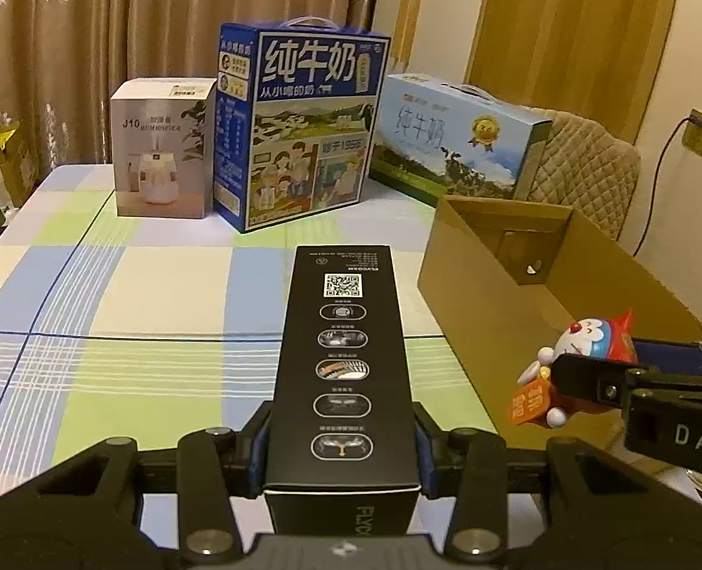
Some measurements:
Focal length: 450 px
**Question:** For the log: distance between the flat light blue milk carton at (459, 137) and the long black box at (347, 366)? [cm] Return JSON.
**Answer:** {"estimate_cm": 63.8}

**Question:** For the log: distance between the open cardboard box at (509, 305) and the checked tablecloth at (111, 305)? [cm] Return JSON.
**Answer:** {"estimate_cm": 40.9}

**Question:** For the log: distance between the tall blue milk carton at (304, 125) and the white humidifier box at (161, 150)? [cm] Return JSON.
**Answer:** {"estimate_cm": 19.7}

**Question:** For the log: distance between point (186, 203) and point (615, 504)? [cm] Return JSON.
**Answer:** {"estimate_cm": 63.5}

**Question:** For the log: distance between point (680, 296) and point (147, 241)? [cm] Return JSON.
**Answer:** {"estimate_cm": 105.1}

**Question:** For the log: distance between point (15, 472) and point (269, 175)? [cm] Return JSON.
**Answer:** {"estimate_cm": 46.6}

